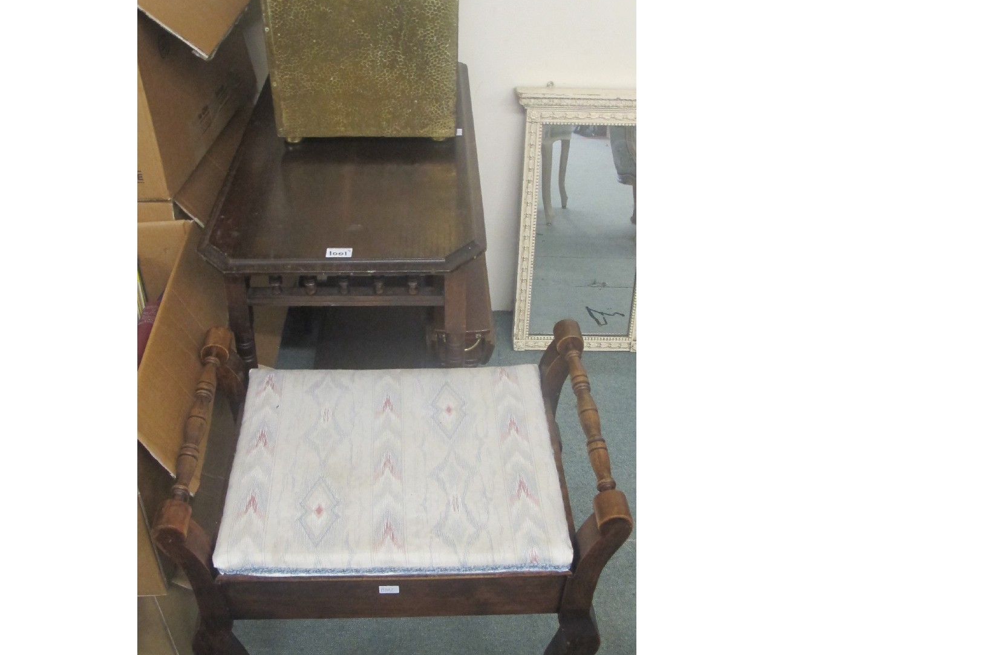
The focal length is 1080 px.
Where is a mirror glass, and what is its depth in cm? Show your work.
Pixel: (585, 228)
Edge pixels: (583, 332), (590, 126)
Span in the image = sqrt((590 - 583)**2 + (332 - 126)**2) = 206 px
Actual span ~ 41.7 cm
Depth = focal length * actual span / span in the image = 1080 * 41.7 / 206 = 218.6 cm
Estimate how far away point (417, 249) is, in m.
1.488
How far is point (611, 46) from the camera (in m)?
2.044
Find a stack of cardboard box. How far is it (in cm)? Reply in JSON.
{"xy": [168, 232], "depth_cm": 166.5}
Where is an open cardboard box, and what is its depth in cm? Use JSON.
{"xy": [190, 62], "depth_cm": 173.7}
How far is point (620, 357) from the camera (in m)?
2.308
